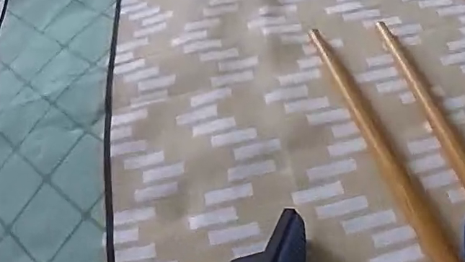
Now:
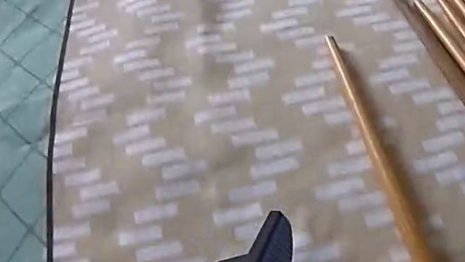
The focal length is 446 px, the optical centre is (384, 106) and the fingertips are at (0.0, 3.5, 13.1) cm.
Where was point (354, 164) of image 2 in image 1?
[433, 142]
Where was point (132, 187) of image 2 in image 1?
[201, 168]
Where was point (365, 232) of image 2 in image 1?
[450, 207]
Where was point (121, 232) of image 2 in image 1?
[191, 214]
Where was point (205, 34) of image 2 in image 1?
[268, 15]
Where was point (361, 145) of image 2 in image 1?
[429, 126]
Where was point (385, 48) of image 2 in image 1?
[452, 31]
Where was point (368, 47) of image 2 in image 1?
[435, 29]
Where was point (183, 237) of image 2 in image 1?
[260, 217]
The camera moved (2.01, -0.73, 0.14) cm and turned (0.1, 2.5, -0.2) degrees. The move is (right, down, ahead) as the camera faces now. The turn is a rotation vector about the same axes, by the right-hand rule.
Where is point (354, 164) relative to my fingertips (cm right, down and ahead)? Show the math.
In image 1: (433, 142)
Lens distortion: small
With the camera's turn undone = (433, 142) rotated by (-0.1, -2.5, 0.2) degrees = (413, 143)
Disparity in x = 413 - 354 = 59 px
Pixels from centre = 413 - 384 = 29 px
Depth = (focal length · move right - pixels from centre · move ahead) / disparity = (446 · 2.01 - 29 · 0.14) / 59 = (896.46 - 4.06) / 59 = 892.4 / 59 = 15.1 cm
Right of the camera = (x - centre x) · depth / focal length = (354 - 384) · 15.1 / 446 = -1.0 cm
Down from the camera = (y - centre y) · depth / focal length = (164 - 106) · 15.1 / 446 = 2.0 cm
From the fingertips = (right, down, depth) - fingertips = (-1.0, 2.0, 15.1) - (0.0, 3.5, 13.1) = (-1.0, -1.5, 2.0) cm
Would closing now pinch that exact spot? no
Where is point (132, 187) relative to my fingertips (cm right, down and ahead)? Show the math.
In image 1: (201, 168)
Lens distortion: too large to triangulate
Estimated depth ≈ 13.4 cm
Right of the camera ≈ -8.7 cm
Down from the camera ≈ 2.8 cm
From the fingertips = (right, down, depth) - fingertips = (-8.7, 2.8, 13.4) - (0.0, 3.5, 13.1) = (-8.7, -0.7, 0.3) cm
Would closing now pinch that exact spot? no
